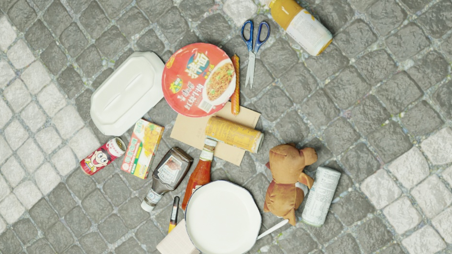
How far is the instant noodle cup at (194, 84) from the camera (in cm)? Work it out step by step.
Edge pixels: (161, 79), (236, 79)
Real size ≈ 19.3 cm
Size in pixels = 236 − 161 = 75 px
Focal length ≈ 440 px
Depth = focal length × real size ÷ size in pixels = 440 × 19.3 ÷ 75 = 113.2 cm
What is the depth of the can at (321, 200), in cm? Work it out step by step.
Edge pixels: (330, 168), (310, 225)
Real size ≈ 15.2 cm
Size in pixels = √((330 − 310)² + (225 − 168)²) = 60 px
Depth = focal length × real size ÷ size in pixels = 440 × 15.2 ÷ 60 = 111.5 cm
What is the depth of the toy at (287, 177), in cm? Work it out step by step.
Edge pixels: (306, 147), (292, 225)
Real size ≈ 19.8 cm
Size in pixels = √((306 − 292)² + (225 − 147)²) = 79 px
Depth = focal length × real size ÷ size in pixels = 440 × 19.8 ÷ 79 = 110.3 cm
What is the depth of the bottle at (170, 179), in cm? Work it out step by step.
Edge pixels: (185, 152), (143, 209)
Real size ≈ 19.7 cm
Size in pixels = √((185 − 143)² + (209 − 152)²) = 71 px
Depth = focal length × real size ÷ size in pixels = 440 × 19.7 ÷ 71 = 122.1 cm
